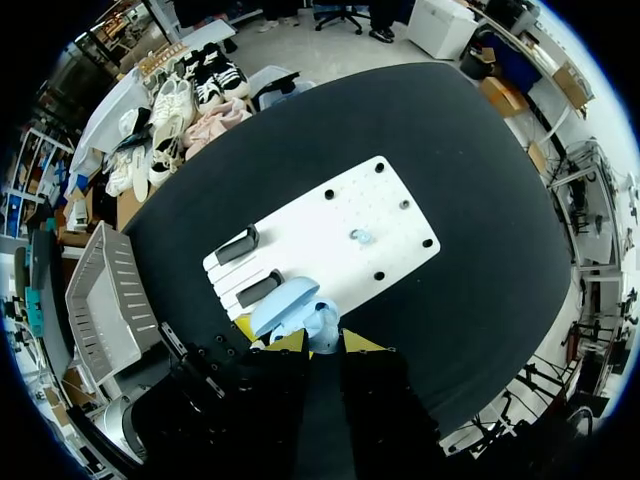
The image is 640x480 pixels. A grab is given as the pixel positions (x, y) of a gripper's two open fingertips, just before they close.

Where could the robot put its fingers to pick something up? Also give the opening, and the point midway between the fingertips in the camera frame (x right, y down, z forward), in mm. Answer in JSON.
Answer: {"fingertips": [[353, 251], [363, 225]], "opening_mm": 35, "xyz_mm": [42, -15, 256]}

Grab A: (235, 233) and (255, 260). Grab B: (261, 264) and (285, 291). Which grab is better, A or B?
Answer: A

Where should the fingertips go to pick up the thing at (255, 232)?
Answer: [[235, 234], [250, 262]]

